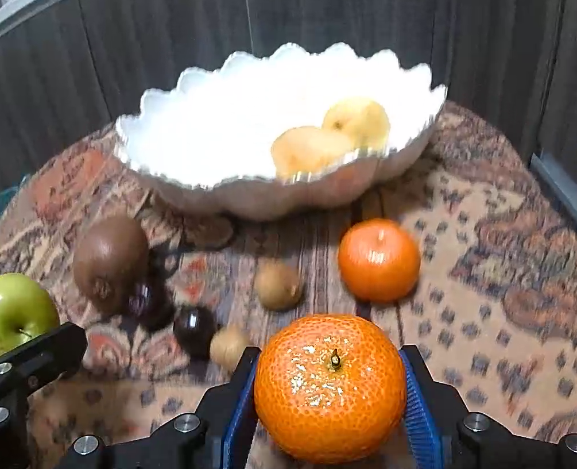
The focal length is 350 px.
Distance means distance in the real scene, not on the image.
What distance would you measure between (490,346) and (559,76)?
38.6cm

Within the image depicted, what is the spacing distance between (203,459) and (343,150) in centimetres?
21.7

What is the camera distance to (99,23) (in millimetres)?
642

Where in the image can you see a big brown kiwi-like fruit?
(108, 257)

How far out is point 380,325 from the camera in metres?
0.181

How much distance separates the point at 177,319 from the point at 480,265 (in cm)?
18.2

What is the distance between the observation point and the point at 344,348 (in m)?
0.093

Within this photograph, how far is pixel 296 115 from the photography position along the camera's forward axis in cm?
36.9

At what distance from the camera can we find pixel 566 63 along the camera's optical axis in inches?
11.61

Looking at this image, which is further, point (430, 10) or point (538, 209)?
point (430, 10)

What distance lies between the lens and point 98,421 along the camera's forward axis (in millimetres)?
154

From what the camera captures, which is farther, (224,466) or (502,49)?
(502,49)

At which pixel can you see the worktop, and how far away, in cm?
(526,280), 18.3 cm

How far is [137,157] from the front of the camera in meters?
0.261

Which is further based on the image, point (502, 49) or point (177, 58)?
point (177, 58)

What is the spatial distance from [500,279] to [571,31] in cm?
35.1

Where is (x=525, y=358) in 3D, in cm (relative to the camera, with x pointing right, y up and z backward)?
(12.3, -6.4, -14.7)

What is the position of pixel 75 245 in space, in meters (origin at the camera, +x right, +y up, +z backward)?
(-0.187, -0.006, -0.269)

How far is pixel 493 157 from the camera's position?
0.289m

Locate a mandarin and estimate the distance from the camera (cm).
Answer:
(330,387), 8.5 cm
